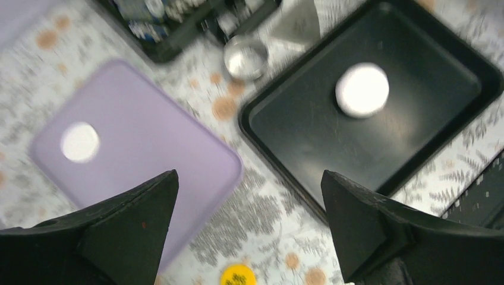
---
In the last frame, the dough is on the right.
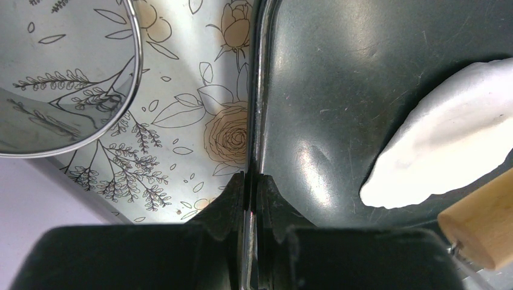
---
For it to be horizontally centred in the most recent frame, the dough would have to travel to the left.
